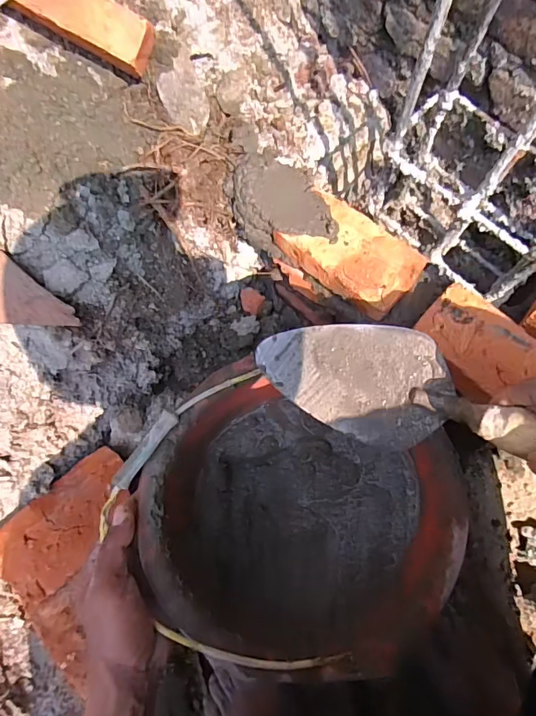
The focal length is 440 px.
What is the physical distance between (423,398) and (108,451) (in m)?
0.37

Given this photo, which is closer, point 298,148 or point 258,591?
point 258,591

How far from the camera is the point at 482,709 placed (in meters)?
0.47

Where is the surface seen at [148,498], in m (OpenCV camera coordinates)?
(-0.102, 0.120, 0.373)

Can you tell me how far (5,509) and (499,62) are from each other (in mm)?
700

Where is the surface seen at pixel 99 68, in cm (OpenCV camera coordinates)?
(-17.3, -29.6, 44.7)

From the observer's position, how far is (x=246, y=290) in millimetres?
622

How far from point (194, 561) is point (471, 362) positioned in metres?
0.34

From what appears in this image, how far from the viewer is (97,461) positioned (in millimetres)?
504

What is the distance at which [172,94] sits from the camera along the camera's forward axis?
0.45 m

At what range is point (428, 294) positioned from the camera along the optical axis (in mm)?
471

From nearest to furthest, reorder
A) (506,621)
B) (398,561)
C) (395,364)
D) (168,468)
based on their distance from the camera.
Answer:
1. (395,364)
2. (168,468)
3. (398,561)
4. (506,621)

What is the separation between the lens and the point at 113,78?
45.2cm

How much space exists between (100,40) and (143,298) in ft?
0.80

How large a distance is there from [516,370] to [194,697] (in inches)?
19.58

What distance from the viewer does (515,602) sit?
54.8 centimetres

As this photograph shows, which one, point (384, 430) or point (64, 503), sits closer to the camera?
point (384, 430)

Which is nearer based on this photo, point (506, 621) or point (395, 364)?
point (395, 364)

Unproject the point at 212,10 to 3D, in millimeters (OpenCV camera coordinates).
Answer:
(-65, -404, 509)

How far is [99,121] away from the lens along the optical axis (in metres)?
0.44

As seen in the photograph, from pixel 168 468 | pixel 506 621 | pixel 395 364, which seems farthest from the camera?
pixel 506 621

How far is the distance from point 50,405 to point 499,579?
22.84 inches

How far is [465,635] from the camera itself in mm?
513
